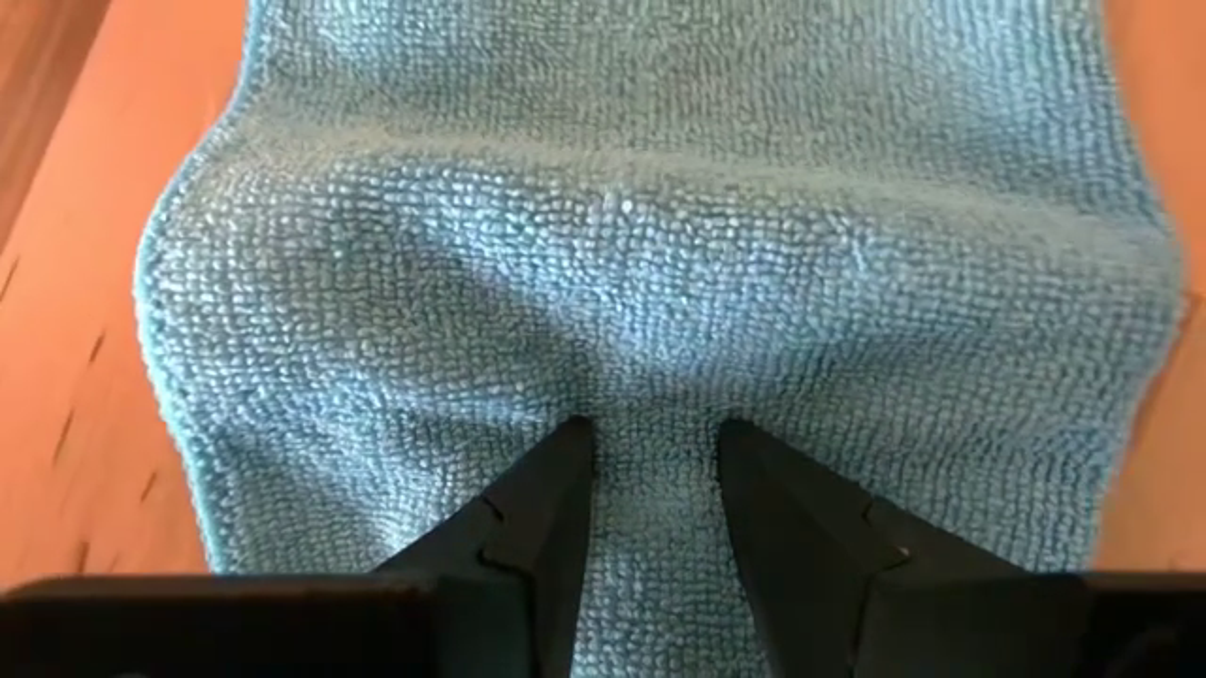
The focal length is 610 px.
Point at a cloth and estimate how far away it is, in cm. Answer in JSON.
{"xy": [649, 432], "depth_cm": 10.3}
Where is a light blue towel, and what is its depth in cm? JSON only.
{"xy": [649, 377], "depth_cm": 10.1}
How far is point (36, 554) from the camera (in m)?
0.108
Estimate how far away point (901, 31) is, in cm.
10.9
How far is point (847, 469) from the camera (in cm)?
10.2
